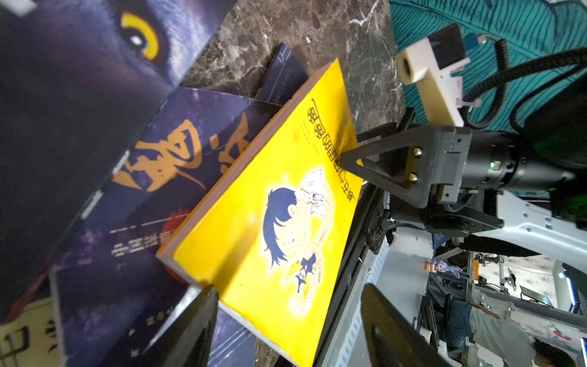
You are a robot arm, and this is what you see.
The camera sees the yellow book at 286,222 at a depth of 5.6 in.
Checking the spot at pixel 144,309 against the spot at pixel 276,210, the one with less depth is the spot at pixel 144,309.
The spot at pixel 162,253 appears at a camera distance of 3.7 in.
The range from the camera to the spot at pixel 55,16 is 3.3 in.
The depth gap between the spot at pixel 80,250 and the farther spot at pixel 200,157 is 1.5 in.
